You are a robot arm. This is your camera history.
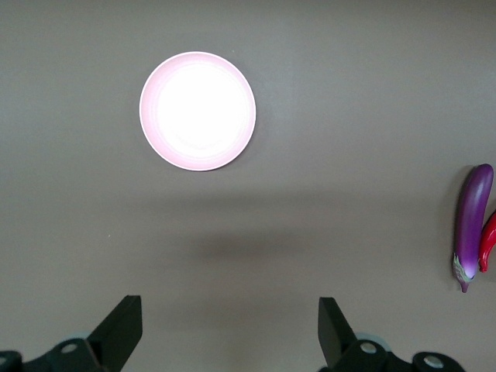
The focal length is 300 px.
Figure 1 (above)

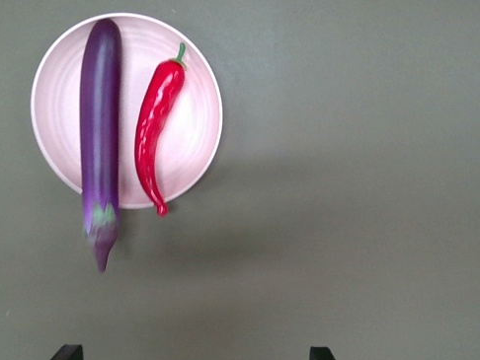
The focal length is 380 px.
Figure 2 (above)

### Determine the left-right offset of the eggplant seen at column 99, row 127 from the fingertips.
Roughly 4.5in left.

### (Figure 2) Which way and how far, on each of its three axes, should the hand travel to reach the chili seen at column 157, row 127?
2.3in left, 5.0in up and 10.0in forward in the hand's frame.

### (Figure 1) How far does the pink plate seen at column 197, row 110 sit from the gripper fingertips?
I'd put it at 16.5in.

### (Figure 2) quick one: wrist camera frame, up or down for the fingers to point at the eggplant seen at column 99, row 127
Up.

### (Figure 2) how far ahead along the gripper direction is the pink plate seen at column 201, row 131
10.5in along the approach axis.

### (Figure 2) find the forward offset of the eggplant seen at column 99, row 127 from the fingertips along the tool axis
9.1in along the approach axis.

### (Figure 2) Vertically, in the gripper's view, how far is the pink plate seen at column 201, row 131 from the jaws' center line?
Around 4.9in up, I think.

